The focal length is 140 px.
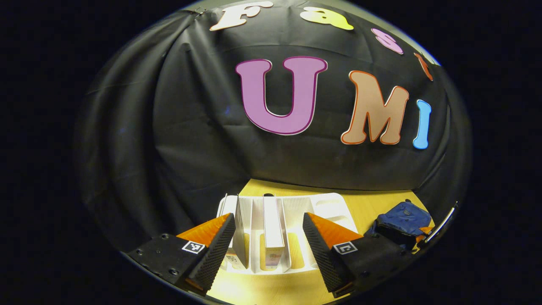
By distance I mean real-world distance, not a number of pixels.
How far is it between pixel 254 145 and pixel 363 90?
487mm

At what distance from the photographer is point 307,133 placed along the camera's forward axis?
1.529ft

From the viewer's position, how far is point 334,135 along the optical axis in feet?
1.47

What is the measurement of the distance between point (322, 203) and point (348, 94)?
1.310 ft

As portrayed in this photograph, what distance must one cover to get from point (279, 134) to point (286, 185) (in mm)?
314

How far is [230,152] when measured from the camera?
585 millimetres

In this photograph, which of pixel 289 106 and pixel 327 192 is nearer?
pixel 289 106

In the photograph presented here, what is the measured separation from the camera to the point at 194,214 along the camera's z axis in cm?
52.2

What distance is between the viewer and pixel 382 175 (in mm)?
484

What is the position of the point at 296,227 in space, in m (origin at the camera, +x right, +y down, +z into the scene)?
(0.078, 0.257, 0.371)

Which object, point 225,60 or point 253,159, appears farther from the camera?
point 253,159

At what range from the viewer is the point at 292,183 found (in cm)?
64.3

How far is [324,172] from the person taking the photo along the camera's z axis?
1.823 ft

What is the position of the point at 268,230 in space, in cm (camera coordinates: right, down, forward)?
(-0.5, 13.3, 18.6)

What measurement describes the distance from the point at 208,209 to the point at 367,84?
0.91 metres

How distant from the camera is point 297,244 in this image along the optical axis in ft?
1.06

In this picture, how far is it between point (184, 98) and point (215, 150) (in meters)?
0.28

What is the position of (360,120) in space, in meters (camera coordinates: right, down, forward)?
(0.313, -0.146, 0.391)

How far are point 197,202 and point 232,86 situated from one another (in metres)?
0.59

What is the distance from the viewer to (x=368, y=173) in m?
0.51
